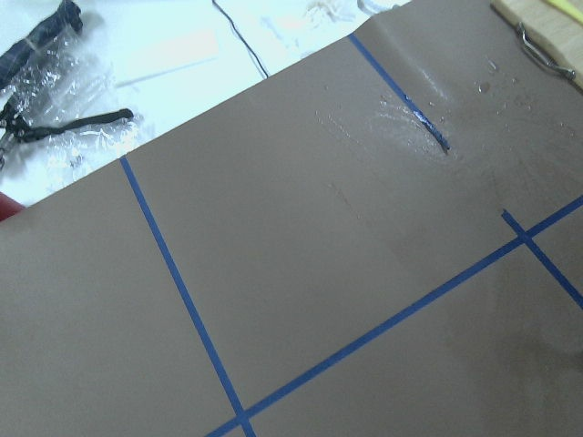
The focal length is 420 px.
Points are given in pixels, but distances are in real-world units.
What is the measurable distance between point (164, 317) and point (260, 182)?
0.22 meters

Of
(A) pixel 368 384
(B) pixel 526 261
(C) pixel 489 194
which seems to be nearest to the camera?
(A) pixel 368 384

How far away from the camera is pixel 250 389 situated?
1.619 feet

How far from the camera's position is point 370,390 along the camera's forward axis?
1.575 ft

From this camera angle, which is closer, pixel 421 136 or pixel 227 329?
pixel 227 329

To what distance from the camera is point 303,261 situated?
1.783 ft

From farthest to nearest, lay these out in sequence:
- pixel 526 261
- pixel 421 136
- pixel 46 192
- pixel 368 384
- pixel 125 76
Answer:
1. pixel 125 76
2. pixel 46 192
3. pixel 421 136
4. pixel 526 261
5. pixel 368 384

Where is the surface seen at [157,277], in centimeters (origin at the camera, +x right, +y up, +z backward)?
(-17.7, -7.4, -55.6)

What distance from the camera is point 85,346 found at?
0.53 meters

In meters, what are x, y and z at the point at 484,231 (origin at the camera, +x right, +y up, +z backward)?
(0.242, -0.014, -0.535)

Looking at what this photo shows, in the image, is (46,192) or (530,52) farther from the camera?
(46,192)

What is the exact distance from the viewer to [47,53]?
31.72 inches

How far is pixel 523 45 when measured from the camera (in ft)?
2.08

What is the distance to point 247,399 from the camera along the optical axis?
1.607 ft

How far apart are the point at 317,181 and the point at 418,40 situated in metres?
0.29

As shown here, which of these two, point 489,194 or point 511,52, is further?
point 511,52

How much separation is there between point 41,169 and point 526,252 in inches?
30.88

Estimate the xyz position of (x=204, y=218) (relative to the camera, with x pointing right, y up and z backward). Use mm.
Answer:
(-120, 3, -580)

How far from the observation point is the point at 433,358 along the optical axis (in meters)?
0.49

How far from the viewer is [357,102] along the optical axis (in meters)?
0.63

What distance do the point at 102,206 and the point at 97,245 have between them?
59 millimetres

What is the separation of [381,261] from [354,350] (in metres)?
0.11

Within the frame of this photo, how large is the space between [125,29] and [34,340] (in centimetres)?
64.0
